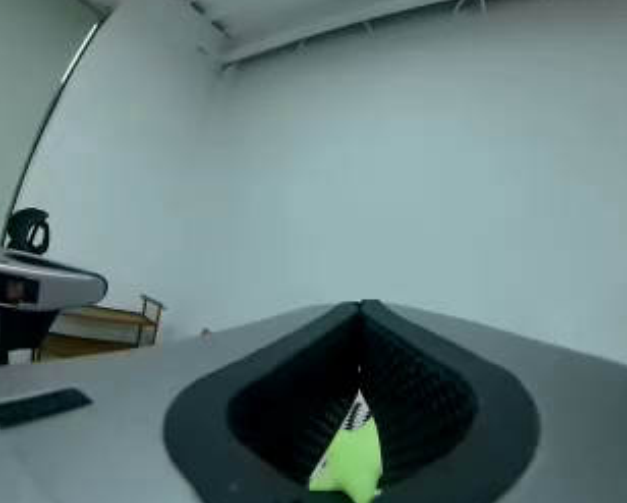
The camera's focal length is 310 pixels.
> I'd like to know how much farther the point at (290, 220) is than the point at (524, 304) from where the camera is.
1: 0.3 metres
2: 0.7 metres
2
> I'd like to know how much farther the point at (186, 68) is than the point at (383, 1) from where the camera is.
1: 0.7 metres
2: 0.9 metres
1
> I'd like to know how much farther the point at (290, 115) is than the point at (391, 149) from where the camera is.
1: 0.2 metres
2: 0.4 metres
2
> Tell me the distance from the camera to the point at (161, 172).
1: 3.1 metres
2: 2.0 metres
2
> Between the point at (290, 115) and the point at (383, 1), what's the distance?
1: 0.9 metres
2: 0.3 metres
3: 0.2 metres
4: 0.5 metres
1
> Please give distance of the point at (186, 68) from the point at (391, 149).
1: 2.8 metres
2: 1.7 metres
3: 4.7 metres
2
